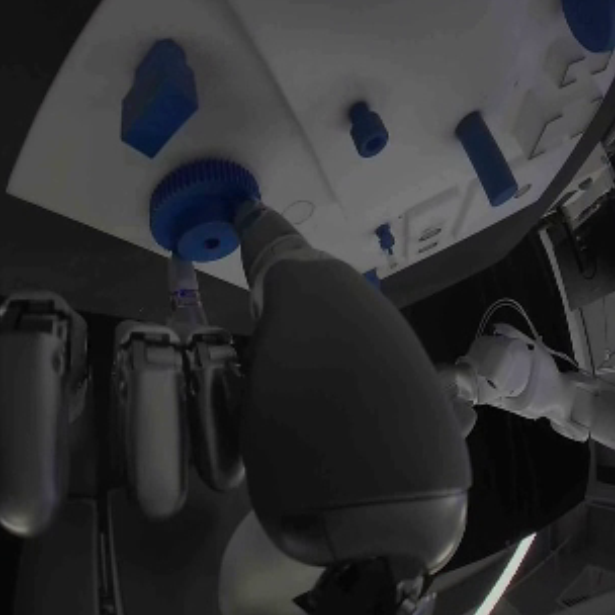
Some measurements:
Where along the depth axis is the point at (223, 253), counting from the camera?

approx. 14.7cm

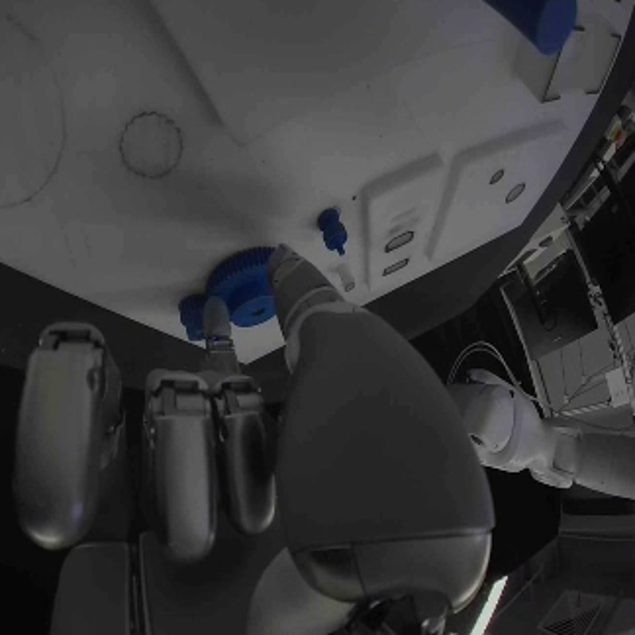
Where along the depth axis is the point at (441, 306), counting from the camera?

approx. 47.9cm

